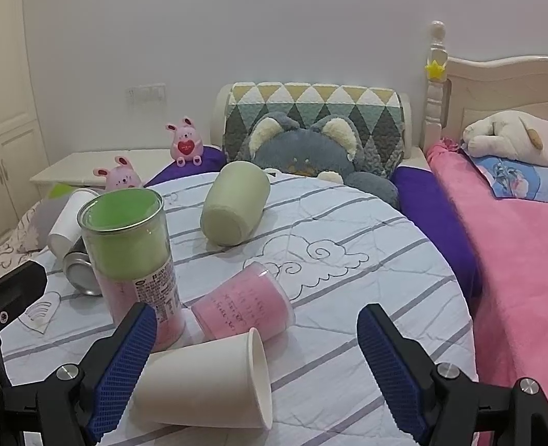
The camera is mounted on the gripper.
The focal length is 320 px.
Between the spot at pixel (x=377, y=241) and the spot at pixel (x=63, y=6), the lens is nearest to the spot at pixel (x=377, y=241).
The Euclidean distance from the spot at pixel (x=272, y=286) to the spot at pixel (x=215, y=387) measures 0.100 m.
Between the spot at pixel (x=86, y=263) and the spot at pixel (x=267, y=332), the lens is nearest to the spot at pixel (x=267, y=332).
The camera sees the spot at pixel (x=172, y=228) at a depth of 0.425 m.
